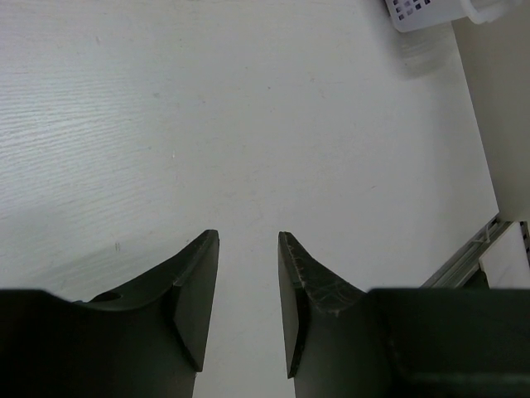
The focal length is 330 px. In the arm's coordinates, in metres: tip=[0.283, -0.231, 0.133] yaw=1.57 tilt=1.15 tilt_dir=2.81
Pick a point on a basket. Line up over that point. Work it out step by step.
Basket: at (411, 14)
Where the gripper would land: (159, 244)
Gap right in the picture ≈ 0.305 m
Gap up in the picture ≈ 0.307 m
Picture right, in the arm's axes = (cos(yaw), sin(yaw)) = (cos(1.57), sin(1.57)) = (0.001, 1.000)
Picture up, in the arm's axes = (-sin(yaw), cos(yaw)) = (-1.000, 0.001)
Move = gap right × picture right + gap up × picture up = 0.305 × (0.001, 1.000) + 0.307 × (-1.000, 0.001) = (-0.307, 0.305) m
Goal = tip + move = (0.283, -0.231) + (-0.307, 0.305) = (-0.024, 0.074) m
Length of the move = √((-0.307)² + 0.305²) = 0.433 m
Already lined up (within 0.02 m)? 0.433 ≥ 0.02, so no
